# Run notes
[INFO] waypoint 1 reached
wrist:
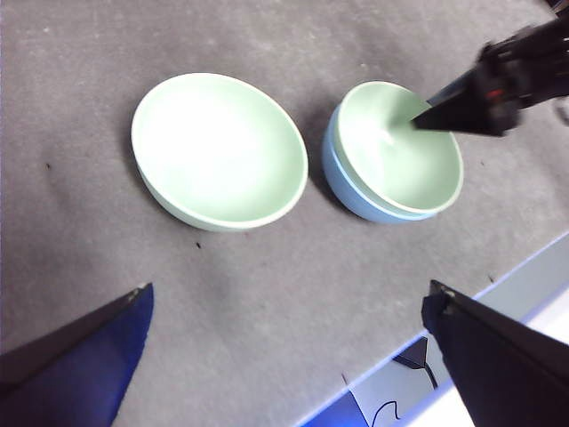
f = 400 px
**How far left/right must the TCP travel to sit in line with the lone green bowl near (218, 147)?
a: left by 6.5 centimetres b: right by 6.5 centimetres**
a

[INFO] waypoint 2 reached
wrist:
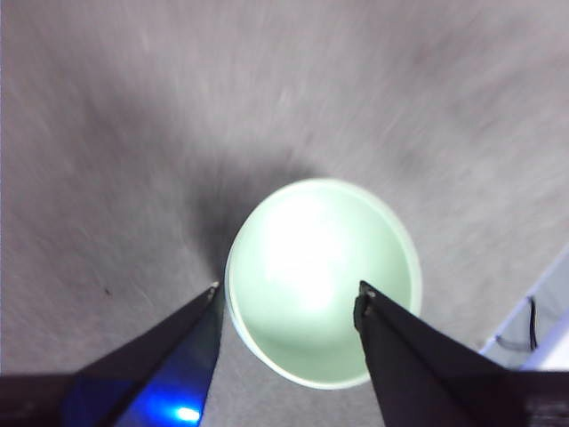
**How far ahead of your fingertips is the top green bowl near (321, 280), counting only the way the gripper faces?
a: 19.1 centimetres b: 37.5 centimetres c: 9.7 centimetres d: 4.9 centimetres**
a

